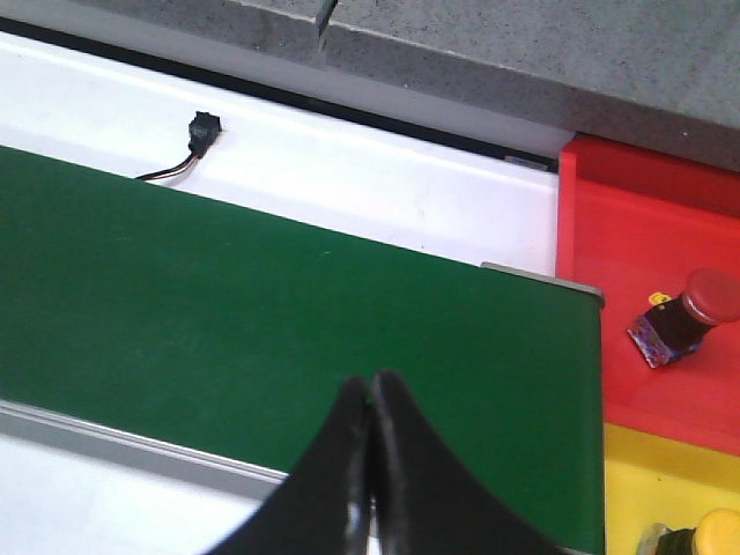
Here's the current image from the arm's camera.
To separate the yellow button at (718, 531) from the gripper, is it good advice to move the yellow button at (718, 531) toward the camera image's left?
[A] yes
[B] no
[B]
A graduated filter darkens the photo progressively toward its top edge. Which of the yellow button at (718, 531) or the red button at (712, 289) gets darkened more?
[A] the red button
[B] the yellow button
[A]
